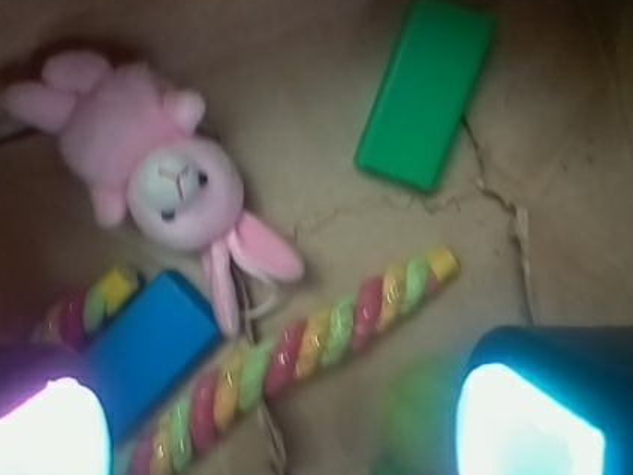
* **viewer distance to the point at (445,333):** 185 millimetres
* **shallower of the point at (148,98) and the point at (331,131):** the point at (148,98)
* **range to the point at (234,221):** 158 millimetres
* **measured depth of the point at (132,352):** 163 millimetres
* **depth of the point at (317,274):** 182 millimetres
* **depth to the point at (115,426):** 162 millimetres
